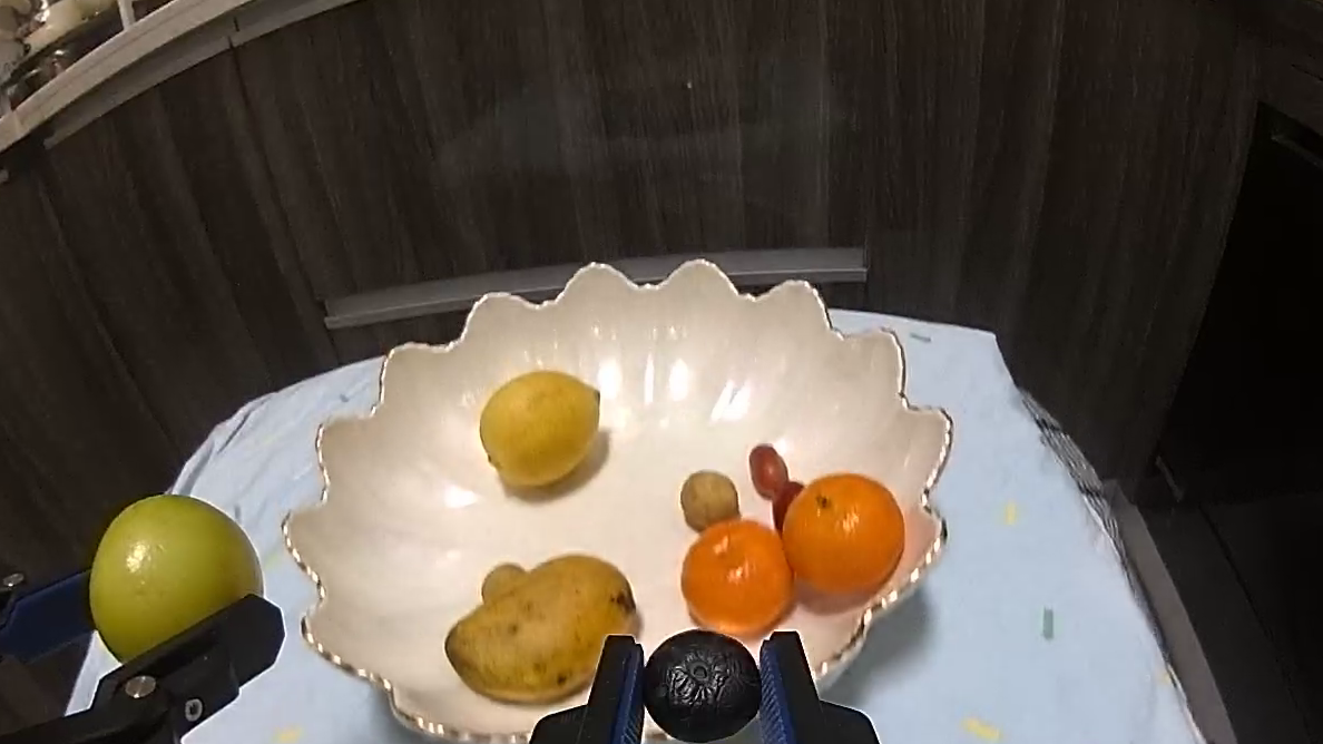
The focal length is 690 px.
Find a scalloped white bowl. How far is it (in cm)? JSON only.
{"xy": [378, 420], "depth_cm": 32.3}
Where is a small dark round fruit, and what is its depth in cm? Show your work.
Location: (699, 686)
Edge pixels: (702, 630), (702, 743)
Span in pixels = 743 - 630 = 113 px
True span: about 2.0 cm
Depth = focal length * true span / span in pixels = 690 * 2.0 / 113 = 12.2 cm
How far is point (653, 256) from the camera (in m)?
0.640
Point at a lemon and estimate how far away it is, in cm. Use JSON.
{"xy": [539, 428], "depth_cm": 31.5}
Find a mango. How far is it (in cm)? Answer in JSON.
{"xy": [542, 626], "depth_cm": 24.5}
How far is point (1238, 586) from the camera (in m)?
0.572
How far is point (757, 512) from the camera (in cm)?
32.3
